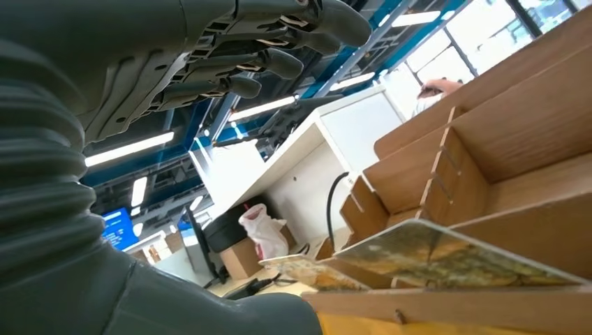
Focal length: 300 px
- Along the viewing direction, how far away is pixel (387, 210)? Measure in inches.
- 10.1 inches
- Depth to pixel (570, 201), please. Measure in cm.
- 8.8 centimeters
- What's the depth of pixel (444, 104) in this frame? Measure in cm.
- 20.8 centimeters
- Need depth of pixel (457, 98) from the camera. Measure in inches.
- 7.9 inches
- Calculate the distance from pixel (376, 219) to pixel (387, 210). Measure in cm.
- 1.4 centimeters
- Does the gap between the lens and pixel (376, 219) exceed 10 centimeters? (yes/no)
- yes
